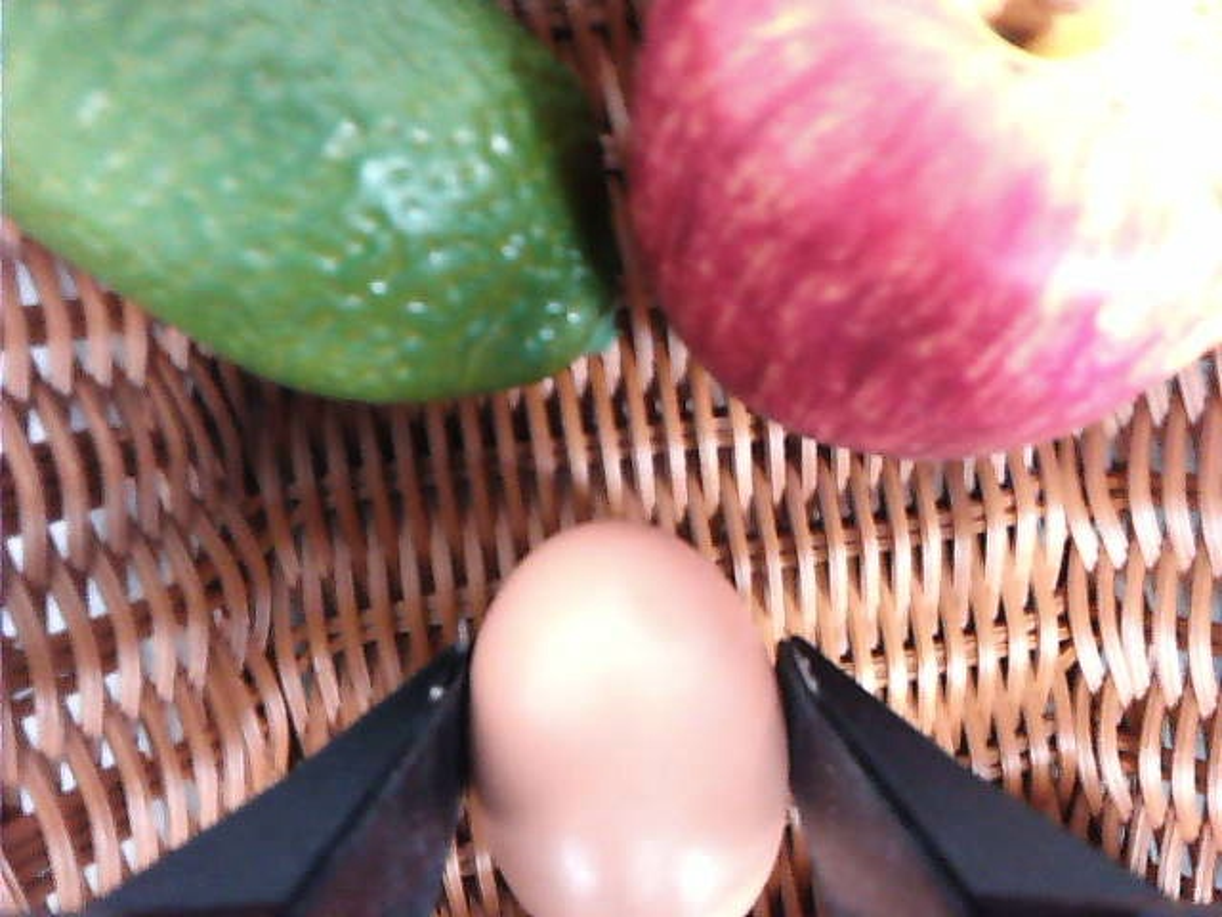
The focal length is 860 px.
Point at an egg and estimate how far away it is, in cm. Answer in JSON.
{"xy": [631, 772], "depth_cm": 9.8}
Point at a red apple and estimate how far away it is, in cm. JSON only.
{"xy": [930, 237], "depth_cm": 6.7}
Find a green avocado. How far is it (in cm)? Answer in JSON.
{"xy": [354, 191], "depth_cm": 8.3}
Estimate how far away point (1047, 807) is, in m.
0.149
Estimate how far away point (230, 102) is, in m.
0.078
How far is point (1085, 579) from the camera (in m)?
0.140
